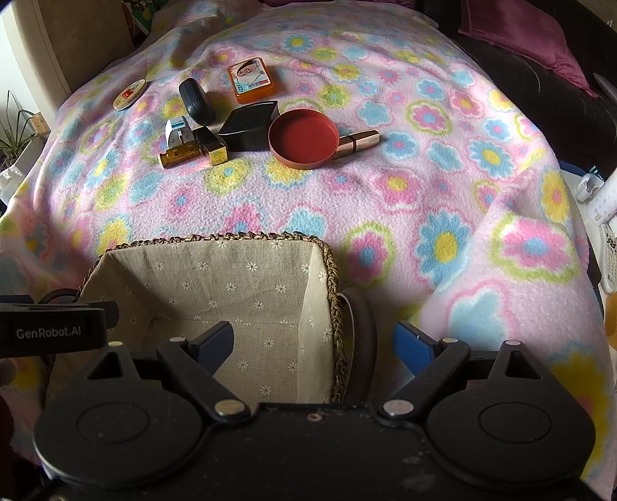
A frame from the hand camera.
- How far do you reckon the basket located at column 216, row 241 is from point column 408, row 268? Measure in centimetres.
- 16.5 cm
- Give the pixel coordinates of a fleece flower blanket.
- column 444, row 185
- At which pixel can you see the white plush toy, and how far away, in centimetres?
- No white plush toy in view
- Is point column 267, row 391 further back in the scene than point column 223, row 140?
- No
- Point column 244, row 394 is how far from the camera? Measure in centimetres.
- 23.0 cm
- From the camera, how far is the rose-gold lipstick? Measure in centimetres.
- 31.2 cm
